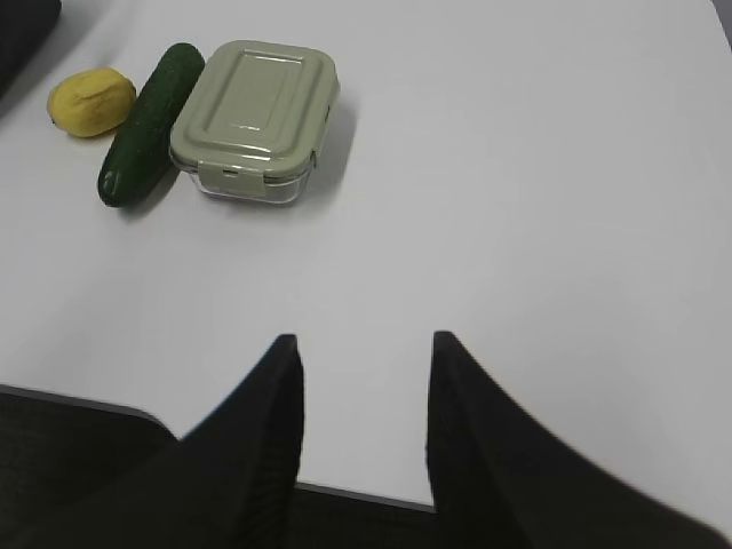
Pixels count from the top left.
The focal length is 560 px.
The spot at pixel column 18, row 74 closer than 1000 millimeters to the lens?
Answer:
Yes
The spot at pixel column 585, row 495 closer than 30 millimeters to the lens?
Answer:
No
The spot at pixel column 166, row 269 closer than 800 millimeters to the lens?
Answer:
Yes
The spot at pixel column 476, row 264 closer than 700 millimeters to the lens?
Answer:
Yes
